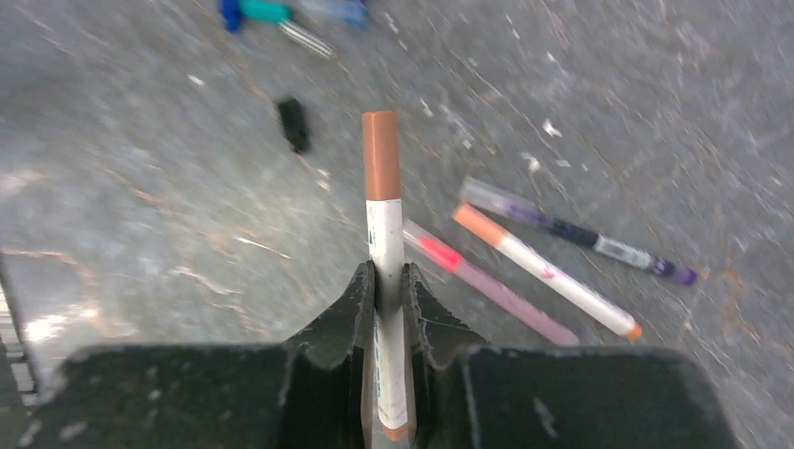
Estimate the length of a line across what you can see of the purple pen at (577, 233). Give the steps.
Physical span ~ 14.2 cm
Edge pixels: (461, 187), (696, 280)
Span in pixels = sqrt((696 - 461)**2 + (280 - 187)**2) = 253 px
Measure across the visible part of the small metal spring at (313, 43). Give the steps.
Physical span ~ 4.1 cm
Edge pixels: (280, 23), (335, 57)
Span in pixels = sqrt((335 - 280)**2 + (57 - 23)**2) = 65 px
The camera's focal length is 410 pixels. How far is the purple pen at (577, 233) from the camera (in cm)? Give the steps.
Distance = focal length * physical span / span in pixels = 410 * 14.2 / 253 = 23.0 cm
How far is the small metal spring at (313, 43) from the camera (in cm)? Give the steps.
Distance = focal length * physical span / span in pixels = 410 * 4.1 / 65 = 25.9 cm
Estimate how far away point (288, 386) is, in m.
0.033
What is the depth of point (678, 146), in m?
0.242
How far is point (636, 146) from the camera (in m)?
0.243
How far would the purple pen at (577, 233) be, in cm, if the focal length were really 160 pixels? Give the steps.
Distance = focal length * physical span / span in pixels = 160 * 14.2 / 253 = 9.0 cm
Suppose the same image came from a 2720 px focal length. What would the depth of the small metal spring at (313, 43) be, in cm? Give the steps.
Distance = focal length * physical span / span in pixels = 2720 * 4.1 / 65 = 171.6 cm
